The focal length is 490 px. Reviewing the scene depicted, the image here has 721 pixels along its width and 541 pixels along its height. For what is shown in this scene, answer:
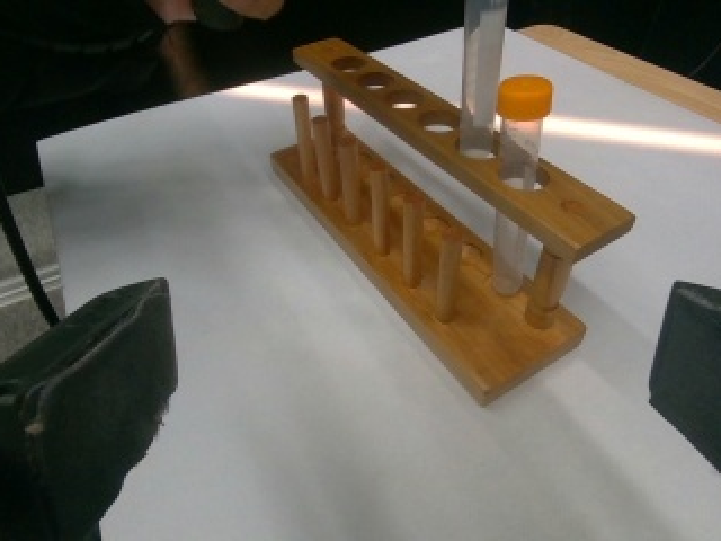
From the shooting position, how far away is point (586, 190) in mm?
207

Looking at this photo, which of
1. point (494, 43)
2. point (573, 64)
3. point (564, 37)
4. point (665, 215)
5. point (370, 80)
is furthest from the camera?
point (564, 37)

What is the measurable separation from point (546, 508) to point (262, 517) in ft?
0.382

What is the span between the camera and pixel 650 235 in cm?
31.0

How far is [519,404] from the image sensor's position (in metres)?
0.232

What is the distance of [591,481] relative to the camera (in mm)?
205

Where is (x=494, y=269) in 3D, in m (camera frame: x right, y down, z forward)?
(0.070, -0.001, 0.255)

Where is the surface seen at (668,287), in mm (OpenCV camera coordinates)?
(176, 10, 279)

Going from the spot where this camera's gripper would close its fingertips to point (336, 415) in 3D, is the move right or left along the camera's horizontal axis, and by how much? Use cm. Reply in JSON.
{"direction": "left", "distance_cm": 2.0}

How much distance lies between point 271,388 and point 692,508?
18.9cm

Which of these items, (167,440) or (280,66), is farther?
(280,66)

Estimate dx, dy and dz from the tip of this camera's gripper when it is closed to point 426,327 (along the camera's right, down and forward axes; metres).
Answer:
(0.025, 0.023, 0.137)

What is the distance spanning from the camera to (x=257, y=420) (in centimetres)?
23.3

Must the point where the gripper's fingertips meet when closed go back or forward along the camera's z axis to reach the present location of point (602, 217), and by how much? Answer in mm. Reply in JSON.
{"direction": "forward", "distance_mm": 82}

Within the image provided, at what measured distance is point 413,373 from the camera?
0.247m

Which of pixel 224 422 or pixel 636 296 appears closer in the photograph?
pixel 224 422

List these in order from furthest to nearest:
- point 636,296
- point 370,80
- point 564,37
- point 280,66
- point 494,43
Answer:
point 280,66 > point 564,37 > point 370,80 > point 636,296 > point 494,43

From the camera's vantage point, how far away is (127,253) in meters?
0.322

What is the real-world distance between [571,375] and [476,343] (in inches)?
1.99

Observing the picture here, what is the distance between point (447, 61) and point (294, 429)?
1.374ft

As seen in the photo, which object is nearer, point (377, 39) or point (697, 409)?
point (697, 409)

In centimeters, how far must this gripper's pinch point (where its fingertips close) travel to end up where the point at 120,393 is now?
6.2

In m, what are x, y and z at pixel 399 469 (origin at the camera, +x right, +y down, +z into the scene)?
(0.017, 0.087, 0.213)

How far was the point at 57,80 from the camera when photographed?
270mm

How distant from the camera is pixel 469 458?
8.46 inches

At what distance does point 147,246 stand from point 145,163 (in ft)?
0.350

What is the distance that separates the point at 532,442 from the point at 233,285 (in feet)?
0.610
